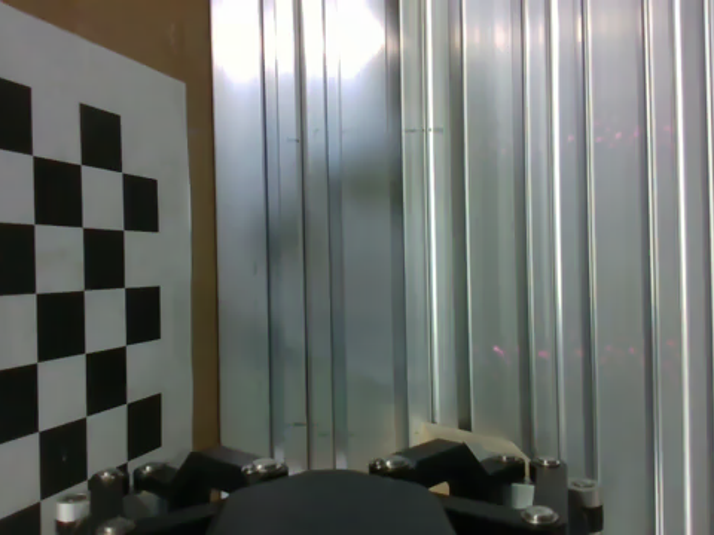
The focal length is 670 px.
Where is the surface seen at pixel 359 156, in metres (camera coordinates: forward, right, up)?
(0.427, 0.001, 0.071)

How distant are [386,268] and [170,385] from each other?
14.9 centimetres

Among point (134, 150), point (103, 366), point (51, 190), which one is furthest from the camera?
point (134, 150)

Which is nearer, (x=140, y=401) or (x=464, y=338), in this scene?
(x=140, y=401)

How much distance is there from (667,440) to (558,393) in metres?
0.075

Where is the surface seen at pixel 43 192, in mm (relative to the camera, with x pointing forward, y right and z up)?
(289, -136, 33)

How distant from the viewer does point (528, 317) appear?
17.03 inches

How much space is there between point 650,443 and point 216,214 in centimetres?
31.2

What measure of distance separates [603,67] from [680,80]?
5.0cm

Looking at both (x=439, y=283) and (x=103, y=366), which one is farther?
(x=439, y=283)

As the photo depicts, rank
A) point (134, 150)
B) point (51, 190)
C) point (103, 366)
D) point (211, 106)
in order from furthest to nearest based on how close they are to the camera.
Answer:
1. point (211, 106)
2. point (134, 150)
3. point (103, 366)
4. point (51, 190)

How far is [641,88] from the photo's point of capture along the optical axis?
0.433 m

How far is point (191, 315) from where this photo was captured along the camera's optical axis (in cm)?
39.6

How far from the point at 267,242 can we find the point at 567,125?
0.674 feet

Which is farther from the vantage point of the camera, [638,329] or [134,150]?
[638,329]

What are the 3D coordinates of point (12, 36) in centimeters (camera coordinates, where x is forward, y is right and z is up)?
(27.4, -14.2, 9.5)

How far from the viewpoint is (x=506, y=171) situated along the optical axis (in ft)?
1.413

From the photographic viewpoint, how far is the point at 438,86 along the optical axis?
0.428 m

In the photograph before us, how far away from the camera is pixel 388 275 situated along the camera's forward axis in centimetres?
42.9

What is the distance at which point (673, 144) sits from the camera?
1.424ft

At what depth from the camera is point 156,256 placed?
0.365 metres

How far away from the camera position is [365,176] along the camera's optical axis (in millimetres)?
427

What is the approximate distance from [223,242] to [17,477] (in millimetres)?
190
